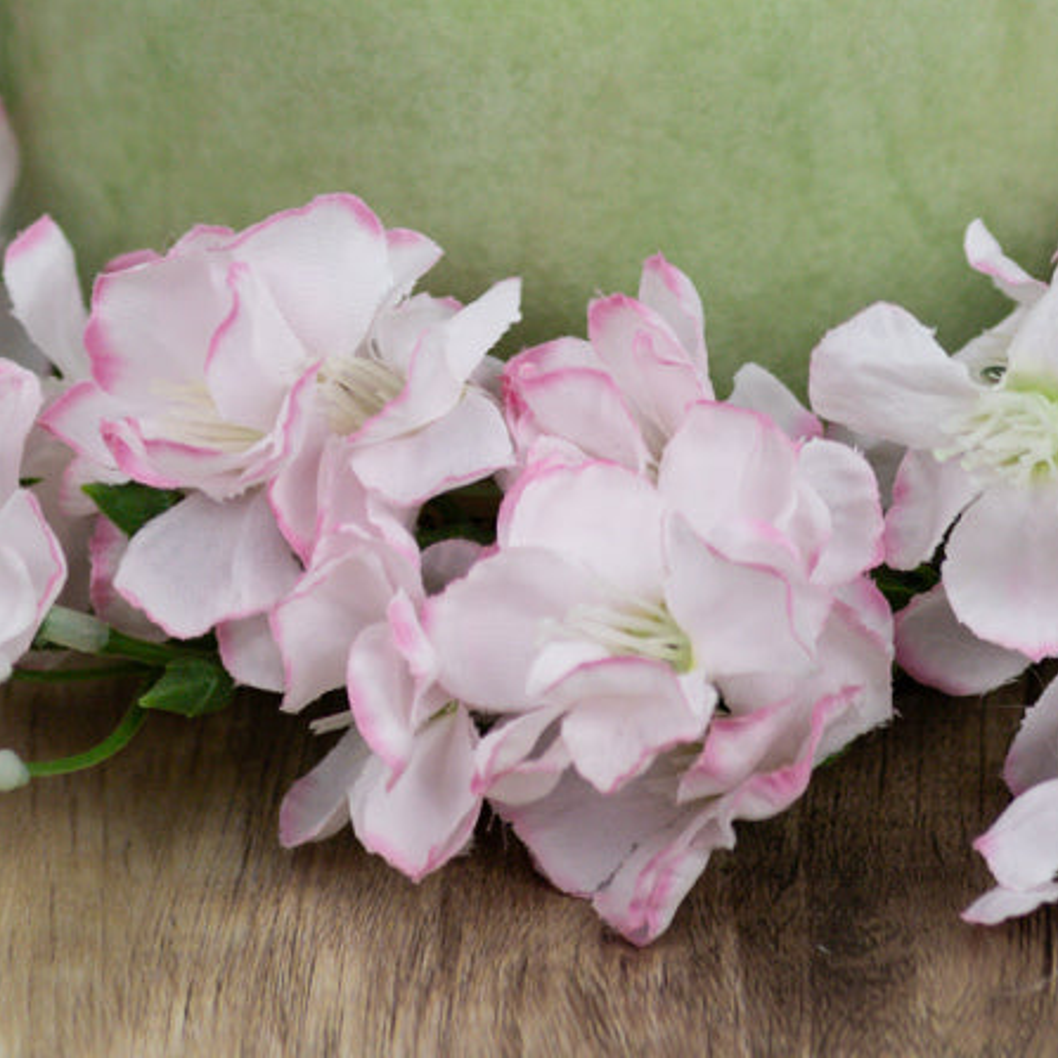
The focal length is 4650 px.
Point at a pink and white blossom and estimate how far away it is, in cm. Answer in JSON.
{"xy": [280, 396], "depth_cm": 48.3}
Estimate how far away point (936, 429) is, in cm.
48.5
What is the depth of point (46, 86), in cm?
53.0
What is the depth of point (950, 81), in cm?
50.4
